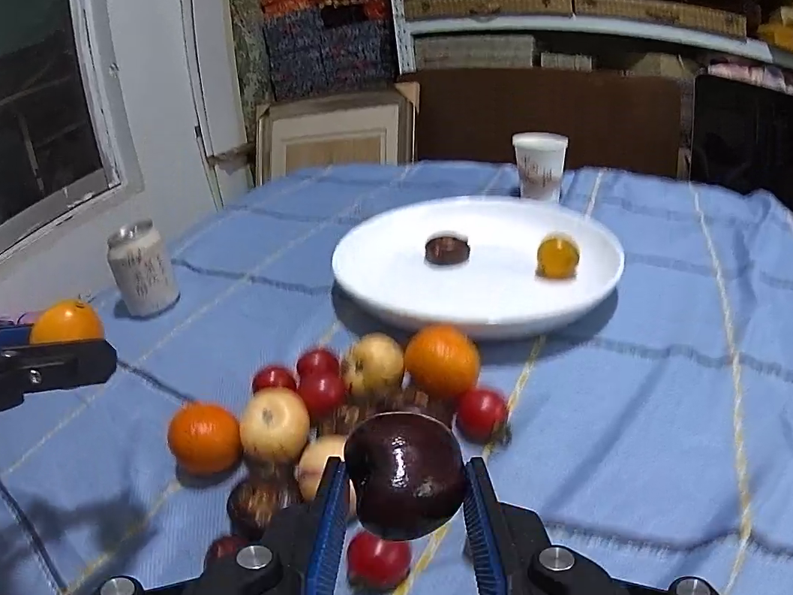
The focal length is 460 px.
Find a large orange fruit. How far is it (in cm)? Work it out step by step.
Location: (440, 355)
Edge pixels: (415, 335), (469, 388)
Apparent size = √((469 - 415)² + (388 - 335)²) = 76 px
Real size ≈ 4.6 cm
Depth = focal length · real size / apparent size = 460 · 4.6 / 76 = 27.8 cm
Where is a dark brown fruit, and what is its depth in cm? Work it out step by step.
Location: (402, 457)
Edge pixels: (354, 485), (462, 462)
Apparent size = √((462 - 354)² + (485 - 462)²) = 110 px
Real size ≈ 2.7 cm
Depth = focal length · real size / apparent size = 460 · 2.7 / 110 = 11.3 cm
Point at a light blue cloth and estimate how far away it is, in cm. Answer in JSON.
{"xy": [627, 427], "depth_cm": 25.6}
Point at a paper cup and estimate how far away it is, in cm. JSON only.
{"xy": [539, 152], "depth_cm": 52.8}
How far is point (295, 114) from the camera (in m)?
1.503
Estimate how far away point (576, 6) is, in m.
1.000
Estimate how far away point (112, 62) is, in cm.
102.0
